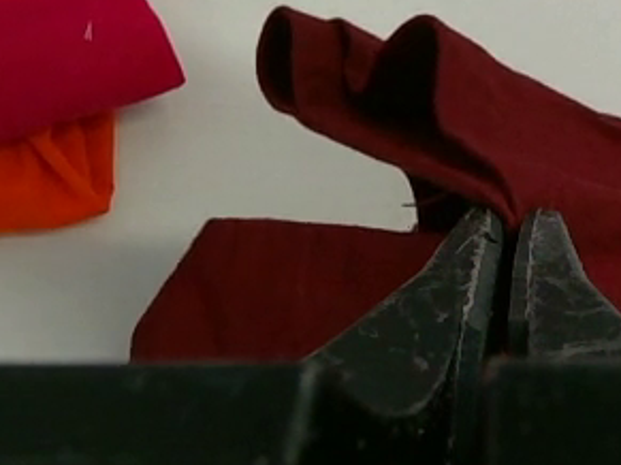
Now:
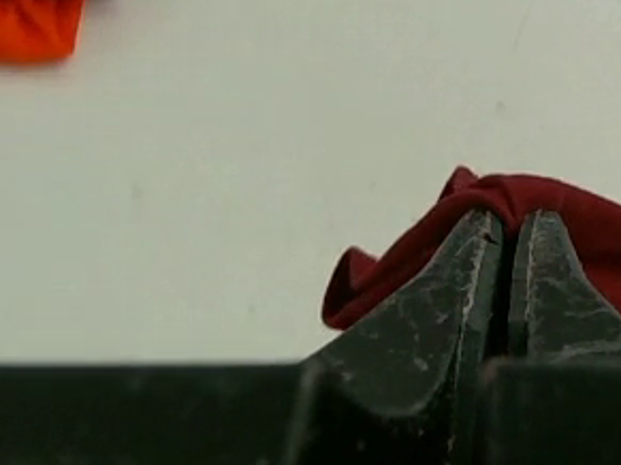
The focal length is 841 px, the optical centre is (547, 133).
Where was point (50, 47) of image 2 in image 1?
[83, 202]
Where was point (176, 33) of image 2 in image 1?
[231, 123]
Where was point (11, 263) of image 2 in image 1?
out of view
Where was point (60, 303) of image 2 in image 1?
out of view
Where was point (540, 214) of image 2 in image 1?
on the gripper
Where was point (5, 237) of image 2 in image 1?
out of view
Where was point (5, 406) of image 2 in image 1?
on the gripper
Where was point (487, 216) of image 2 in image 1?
on the gripper
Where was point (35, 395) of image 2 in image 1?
on the gripper
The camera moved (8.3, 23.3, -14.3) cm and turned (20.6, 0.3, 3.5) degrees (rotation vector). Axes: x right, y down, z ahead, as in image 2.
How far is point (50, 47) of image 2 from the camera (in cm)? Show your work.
Same point in image 1: (83, 202)
Lens distortion: too large to triangulate
Depth by eye ≈ 49.5 cm
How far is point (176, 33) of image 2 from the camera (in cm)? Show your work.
Same point in image 1: (231, 123)
Lens distortion: small
With the camera's turn undone = (231, 123) rotated by (-20.6, -0.3, -3.5) degrees = (214, 460)
Disparity in y = 460 - 33 = 427 px
Pixels from centre = 460 - 133 = 327 px
Depth = (focal length * move down - pixels from centre * move ahead) / disparity = (841 * 23.3 - 327 * (-14.3)) / 427 = (19595.3 - (-4676.1)) / 427 = 24271.4 / 427 = 56.8 cm
